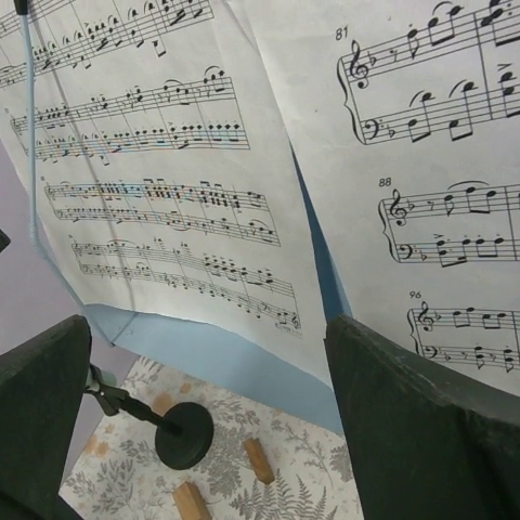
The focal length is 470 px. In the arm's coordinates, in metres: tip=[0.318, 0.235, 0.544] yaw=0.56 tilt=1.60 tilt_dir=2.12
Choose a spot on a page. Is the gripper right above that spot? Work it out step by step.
Page: pixel (471, 108)
Going straight down, the gripper lands at: (304, 412)
Error right in the image ≈ 0.088 m
Error up in the image ≈ 0.017 m
Image right, in the arm's axes = (cos(yaw), sin(yaw)) = (cos(0.56), sin(0.56)) = (0.847, 0.531)
Image up, in the arm's axes = (-sin(yaw), cos(yaw)) = (-0.531, 0.847)
Move = error right × image right + error up × image up = 0.088 × (0.847, 0.531) + 0.017 × (-0.531, 0.847) = (0.066, 0.061) m
New position = tip + move = (0.318, 0.235) + (0.066, 0.061) = (0.384, 0.296) m
Length of the move = √(0.066² + 0.061²) = 0.090 m
Lined up (within 0.02 m)? 0.090 ≥ 0.02, so no
